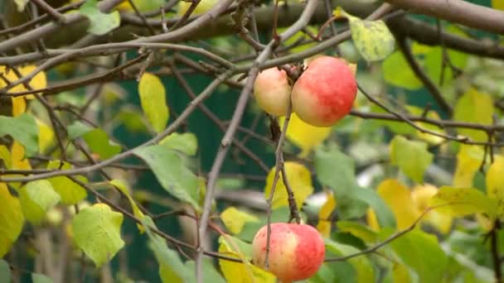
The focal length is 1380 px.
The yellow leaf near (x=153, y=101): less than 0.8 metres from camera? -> no
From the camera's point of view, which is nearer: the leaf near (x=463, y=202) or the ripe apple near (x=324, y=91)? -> the ripe apple
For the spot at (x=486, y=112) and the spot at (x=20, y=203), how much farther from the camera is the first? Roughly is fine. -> 0.4 metres
